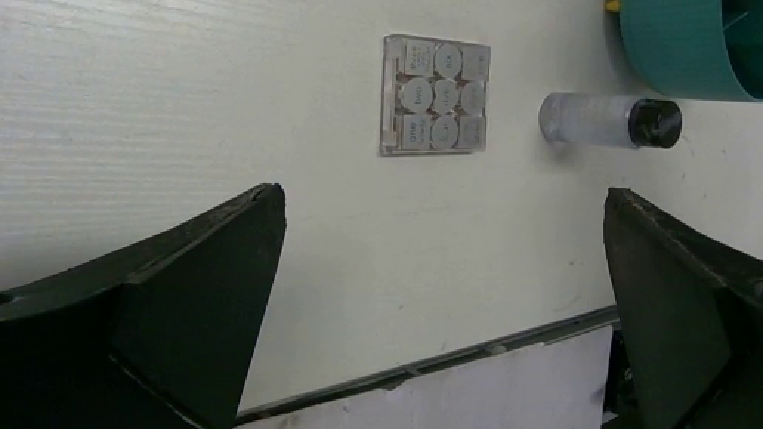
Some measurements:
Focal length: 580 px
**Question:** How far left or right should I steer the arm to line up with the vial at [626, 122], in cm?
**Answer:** 10.5 cm to the right.

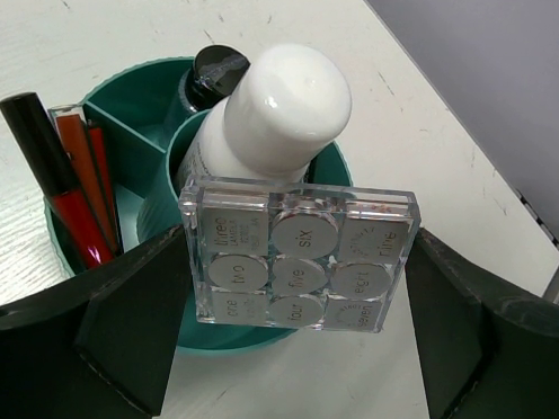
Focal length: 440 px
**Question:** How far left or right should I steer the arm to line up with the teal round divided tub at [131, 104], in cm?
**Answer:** 9.1 cm to the left.

